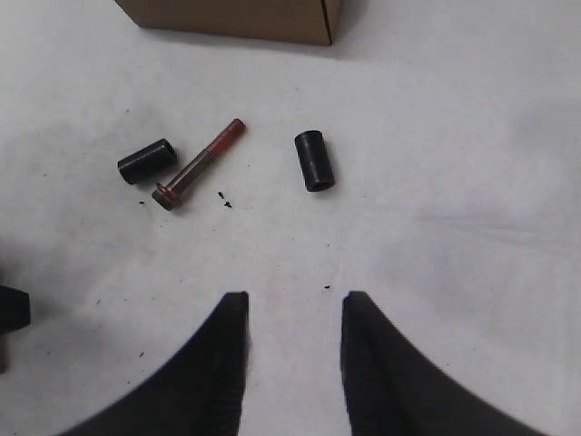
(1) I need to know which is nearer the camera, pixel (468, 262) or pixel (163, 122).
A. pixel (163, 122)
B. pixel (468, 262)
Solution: B.
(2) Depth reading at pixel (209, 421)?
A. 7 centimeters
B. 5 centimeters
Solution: A.
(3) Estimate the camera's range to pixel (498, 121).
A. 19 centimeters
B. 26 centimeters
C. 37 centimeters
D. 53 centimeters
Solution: B.
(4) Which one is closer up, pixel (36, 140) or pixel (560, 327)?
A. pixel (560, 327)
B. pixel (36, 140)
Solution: A.
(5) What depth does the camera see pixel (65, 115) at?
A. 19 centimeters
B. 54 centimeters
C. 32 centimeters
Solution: C.
